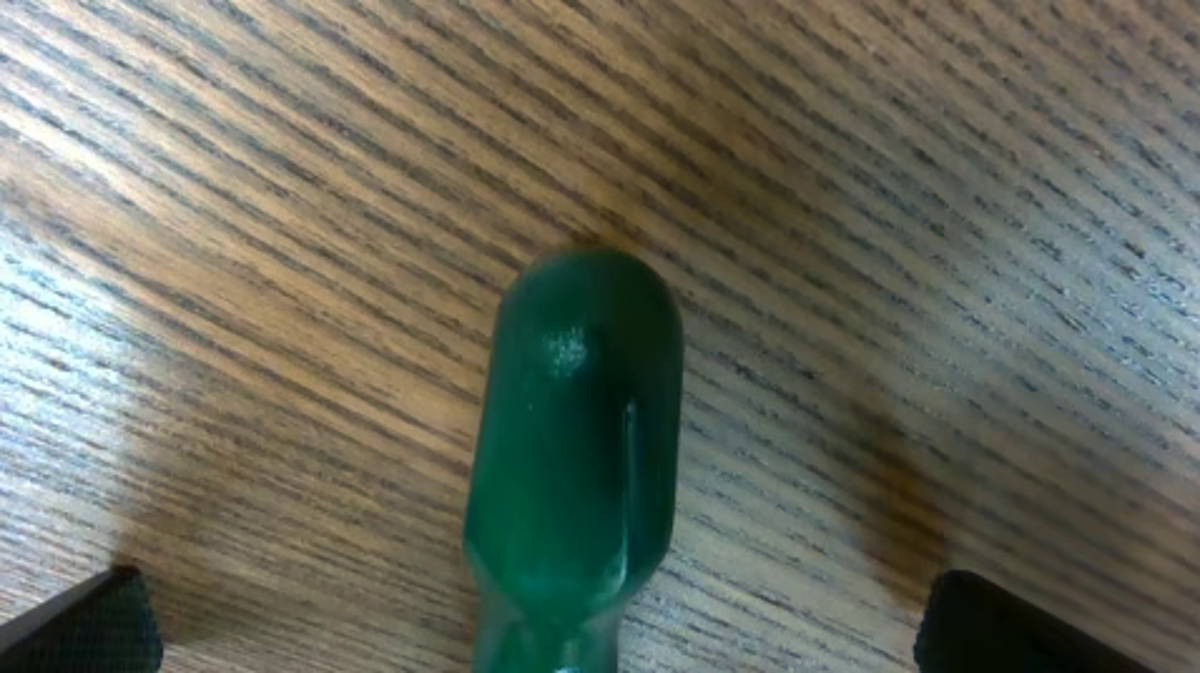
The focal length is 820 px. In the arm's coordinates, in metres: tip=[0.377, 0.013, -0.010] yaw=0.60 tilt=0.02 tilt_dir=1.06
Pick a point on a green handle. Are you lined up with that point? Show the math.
Green handle: at (573, 483)
Spot straight below the gripper: (537, 612)
Error right in the image ~ 0.003 m
Error up in the image ~ 0.029 m
Image right, in the arm's axes = (cos(yaw), sin(yaw)) = (cos(0.60), sin(0.60)) = (0.825, 0.565)
Image up, in the arm's axes = (-sin(yaw), cos(yaw)) = (-0.565, 0.825)
Move = error right * image right + error up * image up = 0.003 * (0.825, 0.565) + 0.029 * (-0.565, 0.825) = (-0.014, 0.026) m
Target = tip + move = (0.377, 0.013) + (-0.014, 0.026) = (0.363, 0.039) m
Length of the move = sqrt((-0.014)**2 + 0.026**2) = 0.030 m
Lined up (within 0.02 m)? 0.030 >= 0.02, so no
